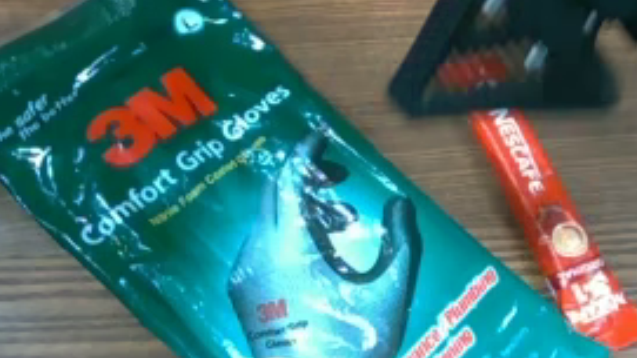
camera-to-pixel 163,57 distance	36.0 cm
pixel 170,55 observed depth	36.1 cm
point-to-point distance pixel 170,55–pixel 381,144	10.9 cm
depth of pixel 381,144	36.9 cm
